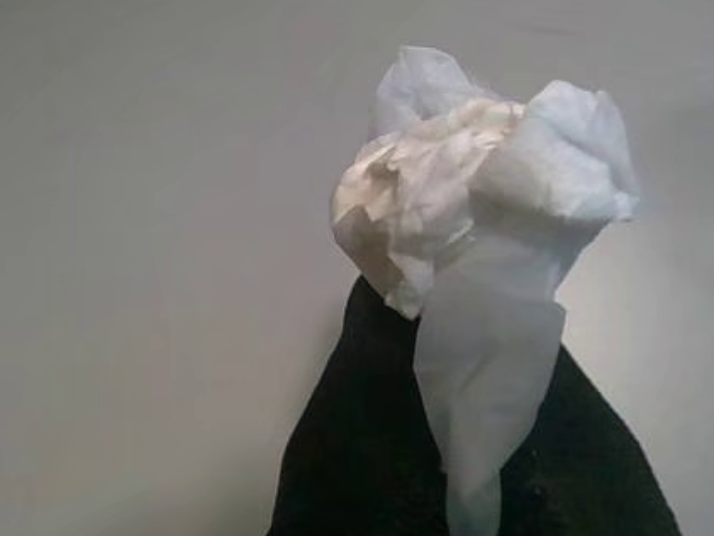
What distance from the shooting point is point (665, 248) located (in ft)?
0.702

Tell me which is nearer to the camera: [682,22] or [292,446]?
[292,446]

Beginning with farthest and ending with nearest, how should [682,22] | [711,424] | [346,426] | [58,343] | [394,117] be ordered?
[682,22]
[58,343]
[711,424]
[394,117]
[346,426]

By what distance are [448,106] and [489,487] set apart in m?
0.048

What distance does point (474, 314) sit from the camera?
6.6 cm

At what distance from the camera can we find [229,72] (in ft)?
1.146

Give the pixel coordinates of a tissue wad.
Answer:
(479, 177)

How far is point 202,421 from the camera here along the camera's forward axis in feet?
0.671

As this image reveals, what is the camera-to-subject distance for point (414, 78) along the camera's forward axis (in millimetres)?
94

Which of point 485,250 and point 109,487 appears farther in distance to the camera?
point 109,487

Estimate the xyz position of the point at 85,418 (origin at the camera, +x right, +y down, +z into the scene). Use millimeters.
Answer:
(-83, 45, 214)

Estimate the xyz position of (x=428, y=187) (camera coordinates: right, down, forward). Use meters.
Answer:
(0.007, -0.008, 0.071)

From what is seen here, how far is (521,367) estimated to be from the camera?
65 mm

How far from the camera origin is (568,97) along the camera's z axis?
72 millimetres

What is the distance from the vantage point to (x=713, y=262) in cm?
20.7
